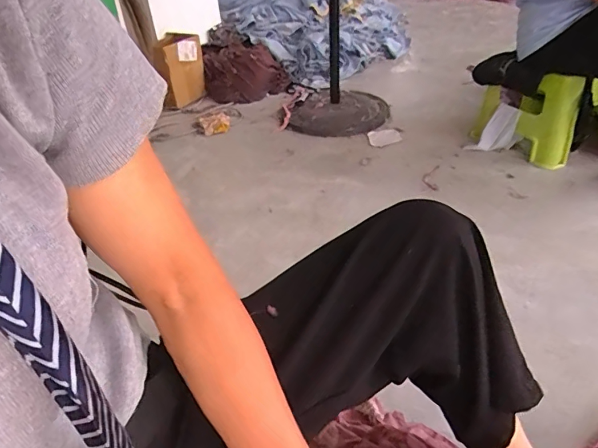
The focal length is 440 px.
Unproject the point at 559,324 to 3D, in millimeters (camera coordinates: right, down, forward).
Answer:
(490, 189, 831)

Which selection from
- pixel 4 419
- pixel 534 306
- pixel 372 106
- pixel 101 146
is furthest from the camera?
pixel 372 106

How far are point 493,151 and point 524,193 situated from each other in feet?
0.651

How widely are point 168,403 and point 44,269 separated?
197mm

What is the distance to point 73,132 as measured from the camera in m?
0.216

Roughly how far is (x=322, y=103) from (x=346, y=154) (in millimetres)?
312

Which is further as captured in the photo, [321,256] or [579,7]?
[579,7]

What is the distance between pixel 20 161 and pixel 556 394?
81.8cm

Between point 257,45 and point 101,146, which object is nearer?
point 101,146

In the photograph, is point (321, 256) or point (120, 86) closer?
point (120, 86)

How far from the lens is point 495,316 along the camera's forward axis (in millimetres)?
454

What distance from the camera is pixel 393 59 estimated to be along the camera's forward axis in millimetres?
2182

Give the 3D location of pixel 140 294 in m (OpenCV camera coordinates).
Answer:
(-0.124, 0.055, 0.345)

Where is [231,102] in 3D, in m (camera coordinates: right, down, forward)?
(-0.268, -0.485, 1.770)

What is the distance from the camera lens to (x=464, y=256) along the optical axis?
42.3cm

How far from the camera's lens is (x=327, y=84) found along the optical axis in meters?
1.755

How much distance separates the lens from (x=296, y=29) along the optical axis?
203.2cm

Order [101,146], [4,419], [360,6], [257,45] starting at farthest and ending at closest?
[360,6], [257,45], [101,146], [4,419]

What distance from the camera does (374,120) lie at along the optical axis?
1561 mm

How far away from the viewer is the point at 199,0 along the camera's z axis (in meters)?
2.007

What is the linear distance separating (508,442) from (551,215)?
0.754 metres

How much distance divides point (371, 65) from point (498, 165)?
944 millimetres

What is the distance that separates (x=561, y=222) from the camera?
107.8cm
